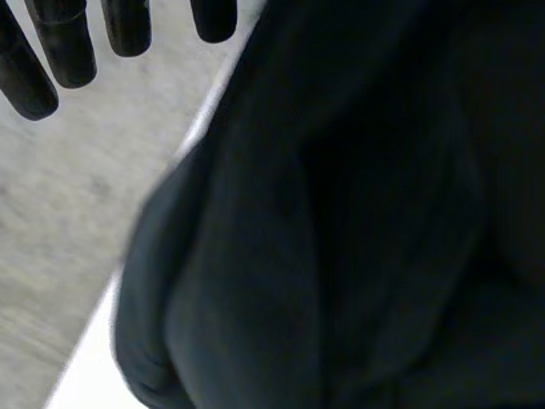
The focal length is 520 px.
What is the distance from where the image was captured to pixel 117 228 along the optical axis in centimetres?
67.9

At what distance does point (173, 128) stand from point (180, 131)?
0.012 m

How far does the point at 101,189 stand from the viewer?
67.7 centimetres

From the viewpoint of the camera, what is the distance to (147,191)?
72.2cm

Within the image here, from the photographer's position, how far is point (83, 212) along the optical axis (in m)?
0.652

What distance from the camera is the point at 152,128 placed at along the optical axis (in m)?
0.757

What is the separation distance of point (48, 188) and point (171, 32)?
34.1cm

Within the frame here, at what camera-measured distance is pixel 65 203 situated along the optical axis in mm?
638

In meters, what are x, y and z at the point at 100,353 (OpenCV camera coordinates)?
(-0.182, 0.158, 0.532)

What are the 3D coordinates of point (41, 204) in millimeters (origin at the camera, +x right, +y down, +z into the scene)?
(-282, 0, 618)

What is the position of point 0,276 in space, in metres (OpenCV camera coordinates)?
(-0.308, 0.081, 0.564)

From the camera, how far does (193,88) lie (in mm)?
834

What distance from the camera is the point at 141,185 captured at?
71.9 centimetres

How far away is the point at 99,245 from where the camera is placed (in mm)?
656

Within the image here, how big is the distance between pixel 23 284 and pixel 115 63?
34.0 centimetres
